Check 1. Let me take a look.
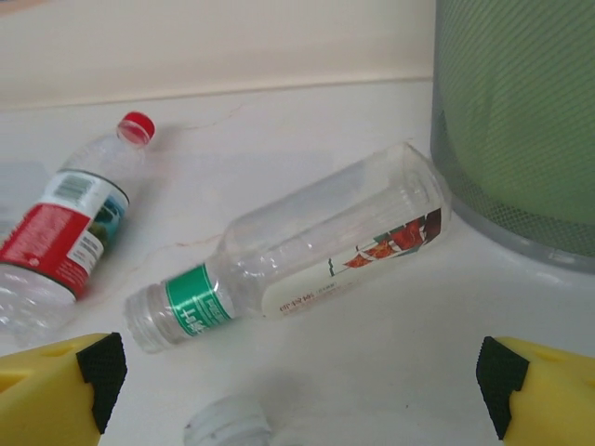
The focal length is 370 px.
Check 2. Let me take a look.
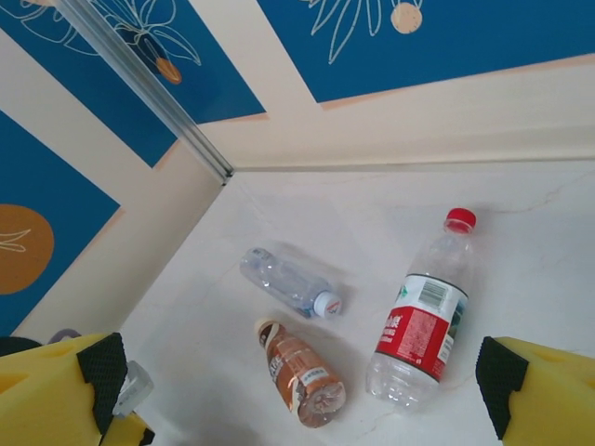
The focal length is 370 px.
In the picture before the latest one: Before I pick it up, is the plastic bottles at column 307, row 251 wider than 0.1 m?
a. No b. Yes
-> a
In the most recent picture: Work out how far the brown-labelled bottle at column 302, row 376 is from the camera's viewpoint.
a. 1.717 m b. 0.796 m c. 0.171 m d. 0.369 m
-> d
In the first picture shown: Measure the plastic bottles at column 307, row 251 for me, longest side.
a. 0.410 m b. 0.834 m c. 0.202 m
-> c
